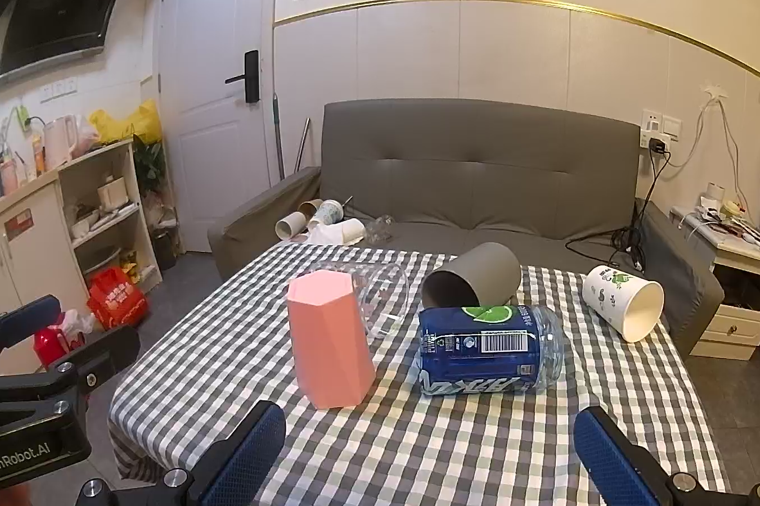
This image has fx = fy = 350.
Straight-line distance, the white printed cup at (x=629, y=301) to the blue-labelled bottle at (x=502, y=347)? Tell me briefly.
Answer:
Close to 164mm.
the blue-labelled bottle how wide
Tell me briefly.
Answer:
That'd be about 66mm.
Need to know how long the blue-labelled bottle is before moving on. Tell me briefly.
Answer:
109mm end to end.
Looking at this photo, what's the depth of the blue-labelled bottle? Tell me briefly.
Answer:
About 246mm.
